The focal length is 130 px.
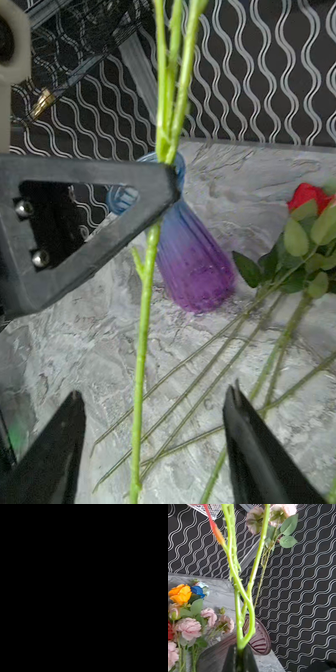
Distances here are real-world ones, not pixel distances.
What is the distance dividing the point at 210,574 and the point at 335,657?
713 millimetres

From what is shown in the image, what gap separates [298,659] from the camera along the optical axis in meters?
0.662

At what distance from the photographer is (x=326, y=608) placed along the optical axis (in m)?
0.599

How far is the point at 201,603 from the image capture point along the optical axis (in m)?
0.424

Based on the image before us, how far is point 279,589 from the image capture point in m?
0.723

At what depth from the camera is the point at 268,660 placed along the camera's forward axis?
607 millimetres

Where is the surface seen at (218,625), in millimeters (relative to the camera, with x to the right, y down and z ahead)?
(-134, 139, 498)

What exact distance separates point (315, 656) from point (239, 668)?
66.6cm

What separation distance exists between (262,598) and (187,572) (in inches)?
17.45

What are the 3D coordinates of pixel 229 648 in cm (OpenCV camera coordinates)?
(-1.5, 3.7, 8.4)

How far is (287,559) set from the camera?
2.309 ft

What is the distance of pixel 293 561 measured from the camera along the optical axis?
688 mm

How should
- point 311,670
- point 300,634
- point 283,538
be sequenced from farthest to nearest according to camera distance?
point 300,634 → point 283,538 → point 311,670

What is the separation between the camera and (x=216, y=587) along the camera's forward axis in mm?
689

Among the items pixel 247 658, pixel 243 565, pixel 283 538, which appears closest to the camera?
pixel 247 658

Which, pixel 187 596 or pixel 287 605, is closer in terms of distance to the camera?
pixel 187 596

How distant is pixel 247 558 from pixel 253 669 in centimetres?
77.8

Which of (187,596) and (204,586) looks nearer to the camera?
(187,596)

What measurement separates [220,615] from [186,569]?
0.894ft

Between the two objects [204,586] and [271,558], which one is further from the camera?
[271,558]

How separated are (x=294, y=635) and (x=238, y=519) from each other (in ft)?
1.959

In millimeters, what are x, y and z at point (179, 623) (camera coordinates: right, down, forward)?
(-191, 86, 319)

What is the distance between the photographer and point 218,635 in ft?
1.616
